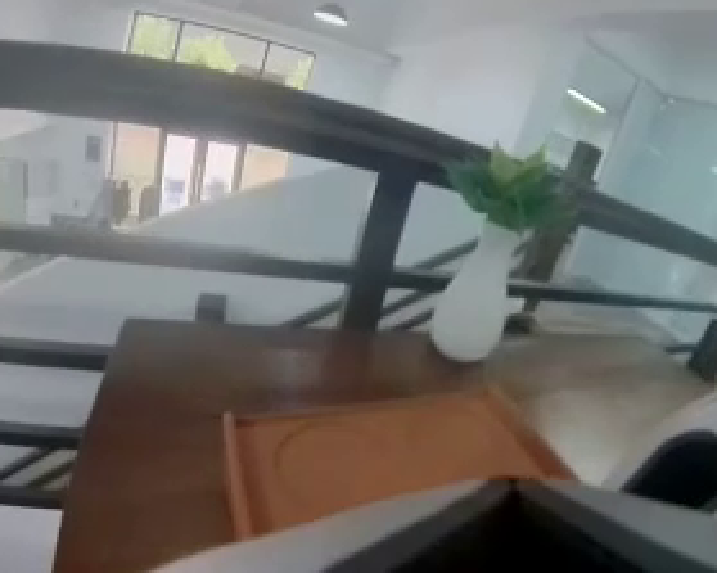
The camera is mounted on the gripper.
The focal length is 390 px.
1. So how far away from us is the spot at pixel (160,296) in this picture?
It's 2.07m away.
2. Estimate the distance between the camera and the spot at pixel (230,168).
It's 7.25m away.
3. Checking: how far is the spot at pixel (589,168) from my camera right now?
It's about 2.21m away.
4. What's the as-the-crow-flies distance from the spot at pixel (669,183) to the spot at pixel (466,106)?
roughly 2.43m
